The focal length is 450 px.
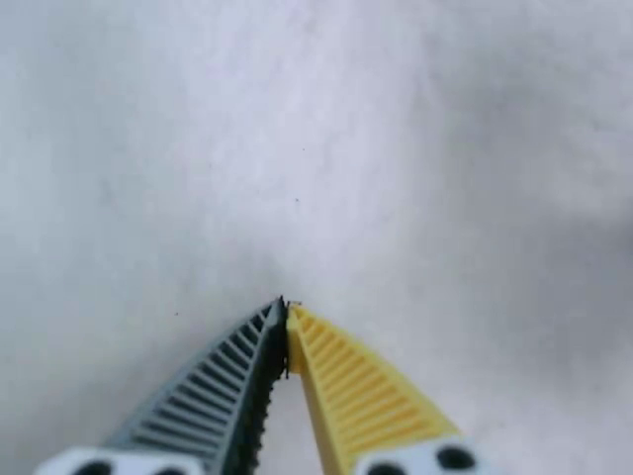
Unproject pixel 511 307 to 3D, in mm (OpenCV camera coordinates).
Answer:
(63, 22, 146)

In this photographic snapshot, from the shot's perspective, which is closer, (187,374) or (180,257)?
(187,374)

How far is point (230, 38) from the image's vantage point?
6.44 inches

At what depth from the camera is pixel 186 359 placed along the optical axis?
14.6cm

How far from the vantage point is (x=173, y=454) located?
0.076 meters

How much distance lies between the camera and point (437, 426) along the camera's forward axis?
8.3 centimetres

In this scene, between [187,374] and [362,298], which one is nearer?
[187,374]

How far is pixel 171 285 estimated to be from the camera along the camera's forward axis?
0.493ft

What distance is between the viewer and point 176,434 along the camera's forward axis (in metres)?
0.082

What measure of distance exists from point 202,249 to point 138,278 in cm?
2.3

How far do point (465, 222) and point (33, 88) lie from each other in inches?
6.40

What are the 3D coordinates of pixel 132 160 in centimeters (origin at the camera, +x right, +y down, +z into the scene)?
(-6.6, -2.8, 15.8)

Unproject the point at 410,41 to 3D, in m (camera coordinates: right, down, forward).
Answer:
(0.034, -0.072, 0.162)

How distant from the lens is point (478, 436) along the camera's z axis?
0.139m

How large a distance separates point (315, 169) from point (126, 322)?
0.081 m

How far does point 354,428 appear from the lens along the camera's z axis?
84mm

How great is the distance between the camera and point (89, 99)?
6.38 inches

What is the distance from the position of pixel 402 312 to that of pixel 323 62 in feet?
0.302

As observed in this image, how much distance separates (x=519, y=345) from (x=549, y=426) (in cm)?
2.6

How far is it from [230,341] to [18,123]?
123 mm
